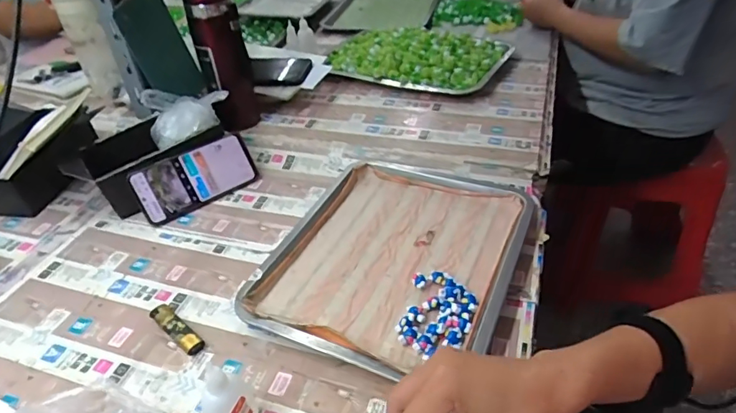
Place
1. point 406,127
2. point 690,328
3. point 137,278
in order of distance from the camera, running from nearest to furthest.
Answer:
point 690,328, point 137,278, point 406,127

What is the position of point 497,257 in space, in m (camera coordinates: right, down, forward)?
(0.146, 0.058, 0.542)

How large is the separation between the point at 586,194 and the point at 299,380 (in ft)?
2.97

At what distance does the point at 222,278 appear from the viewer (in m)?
0.56

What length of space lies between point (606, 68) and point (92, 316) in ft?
2.82

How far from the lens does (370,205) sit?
0.64 meters

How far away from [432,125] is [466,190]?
0.14 m

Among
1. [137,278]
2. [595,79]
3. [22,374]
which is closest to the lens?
[22,374]

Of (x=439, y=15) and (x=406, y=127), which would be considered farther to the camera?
(x=439, y=15)

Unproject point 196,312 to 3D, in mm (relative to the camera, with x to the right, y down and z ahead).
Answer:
(-189, 117, 529)

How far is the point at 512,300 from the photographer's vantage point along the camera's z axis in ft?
1.66

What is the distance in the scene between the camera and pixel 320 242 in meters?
0.59

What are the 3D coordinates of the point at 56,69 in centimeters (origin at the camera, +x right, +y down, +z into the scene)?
(-60.8, -26.8, 93.9)

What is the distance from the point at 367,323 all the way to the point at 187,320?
197mm

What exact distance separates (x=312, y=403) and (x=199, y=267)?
23.5 cm

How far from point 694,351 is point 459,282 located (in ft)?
0.70

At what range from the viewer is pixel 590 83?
2.972 ft

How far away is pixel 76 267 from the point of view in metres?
0.59

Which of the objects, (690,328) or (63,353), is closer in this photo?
(690,328)

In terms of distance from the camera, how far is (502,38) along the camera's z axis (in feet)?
2.90

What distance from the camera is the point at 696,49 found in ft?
2.64

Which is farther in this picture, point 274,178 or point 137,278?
point 274,178

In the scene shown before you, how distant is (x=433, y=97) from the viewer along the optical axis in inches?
30.37
